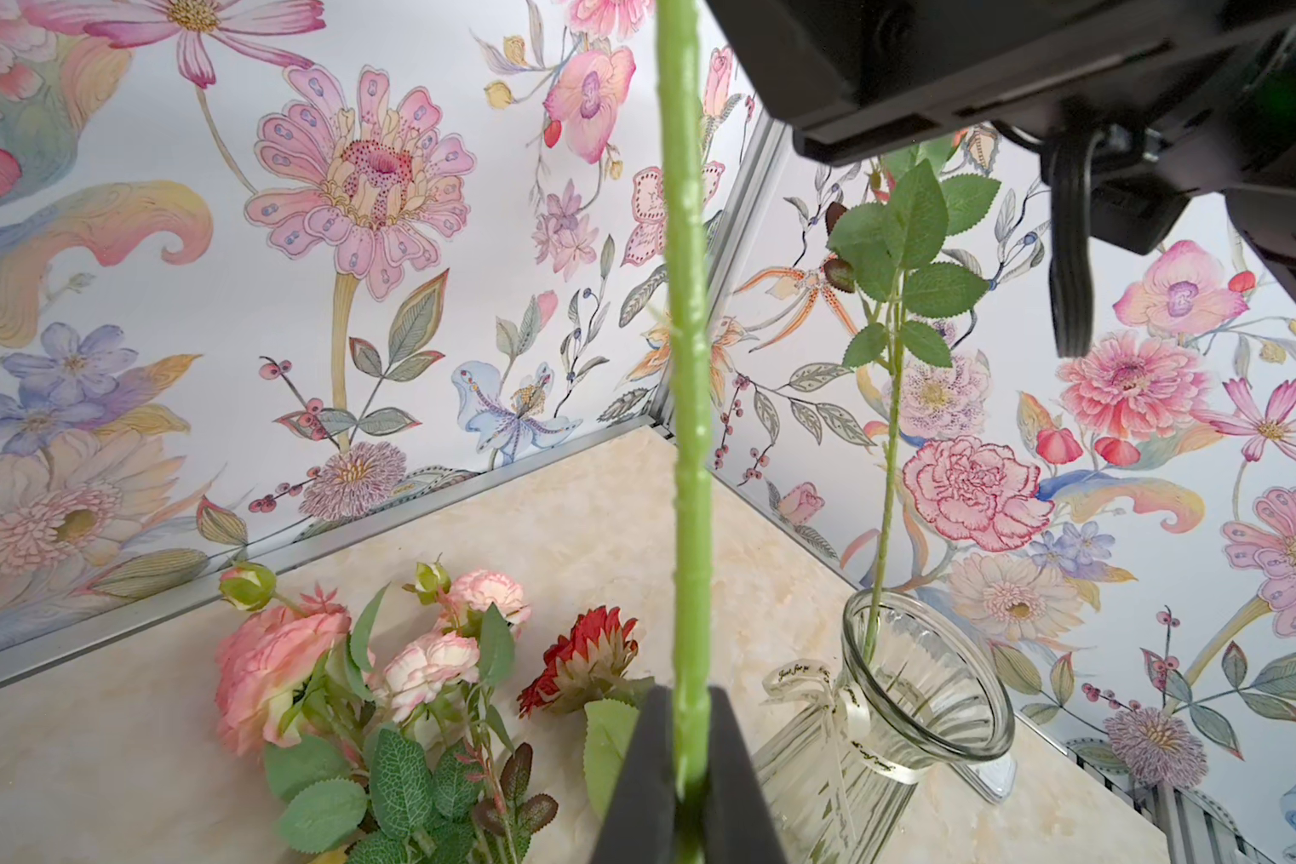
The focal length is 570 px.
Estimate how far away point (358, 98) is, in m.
0.359
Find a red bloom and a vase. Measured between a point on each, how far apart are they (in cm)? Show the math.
Red bloom: pixel (586, 663), depth: about 40.5 cm
Vase: pixel (824, 769), depth: about 32.1 cm
Gap across the image: about 15.0 cm
Depth gap = 40.5 - 32.1 = 8.4 cm
Distance = sqrt(gap across the image^2 + depth gap^2) = sqrt(15.0^2 + 8.4^2) = 17.2 cm
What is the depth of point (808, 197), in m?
0.739
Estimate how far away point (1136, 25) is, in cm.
7.2
